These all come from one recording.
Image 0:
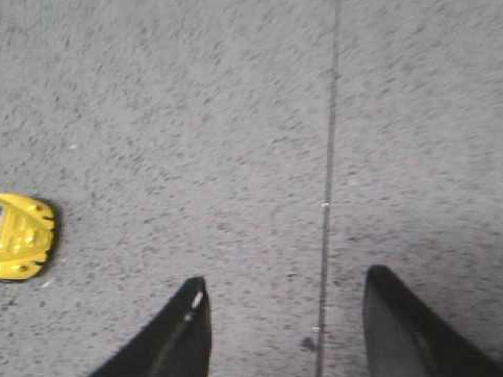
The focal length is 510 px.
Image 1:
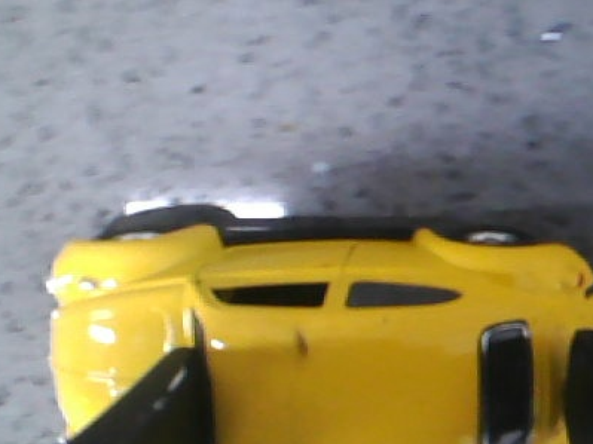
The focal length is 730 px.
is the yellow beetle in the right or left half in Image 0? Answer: Left
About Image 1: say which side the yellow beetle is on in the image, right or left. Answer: Right
